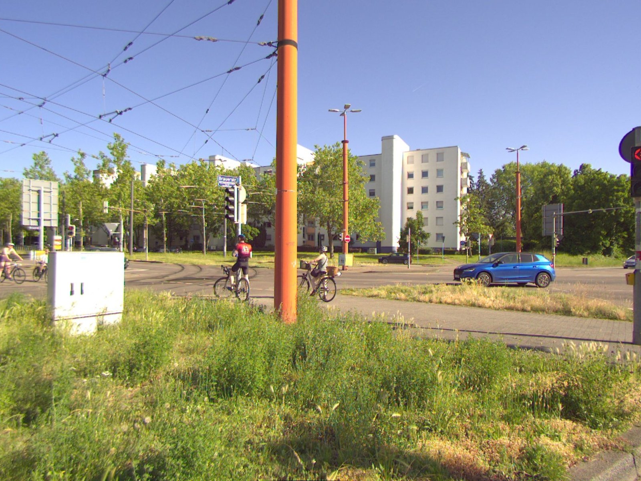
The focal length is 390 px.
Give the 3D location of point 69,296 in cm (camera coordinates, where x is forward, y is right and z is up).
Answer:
(651, -423, -90)

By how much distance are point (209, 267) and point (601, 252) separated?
2347 inches

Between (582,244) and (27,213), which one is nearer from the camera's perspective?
(27,213)

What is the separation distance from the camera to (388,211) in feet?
233

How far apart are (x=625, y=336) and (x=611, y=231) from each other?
66626 millimetres

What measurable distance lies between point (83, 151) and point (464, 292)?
52849mm

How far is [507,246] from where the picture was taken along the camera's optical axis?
6828cm

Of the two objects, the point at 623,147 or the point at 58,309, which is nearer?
the point at 58,309

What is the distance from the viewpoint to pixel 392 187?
71033 millimetres

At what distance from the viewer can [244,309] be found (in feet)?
27.6

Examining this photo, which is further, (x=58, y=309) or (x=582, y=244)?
(x=582, y=244)

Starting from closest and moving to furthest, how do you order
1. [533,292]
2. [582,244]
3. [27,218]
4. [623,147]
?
[623,147] < [533,292] < [27,218] < [582,244]

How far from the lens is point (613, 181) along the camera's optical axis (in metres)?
57.2

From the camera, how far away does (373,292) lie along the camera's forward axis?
43.4 feet

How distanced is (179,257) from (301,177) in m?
21.9

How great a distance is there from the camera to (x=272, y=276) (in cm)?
766

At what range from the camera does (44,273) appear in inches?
255

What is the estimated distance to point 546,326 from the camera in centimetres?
785

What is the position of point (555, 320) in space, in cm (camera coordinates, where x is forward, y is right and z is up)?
(855, 499, -162)

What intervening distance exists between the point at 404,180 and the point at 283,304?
69612 millimetres

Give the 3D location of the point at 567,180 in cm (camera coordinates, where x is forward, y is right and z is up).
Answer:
(7622, 4655, 1093)

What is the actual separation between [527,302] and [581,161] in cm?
8359

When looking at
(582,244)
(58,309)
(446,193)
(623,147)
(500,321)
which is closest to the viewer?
(58,309)
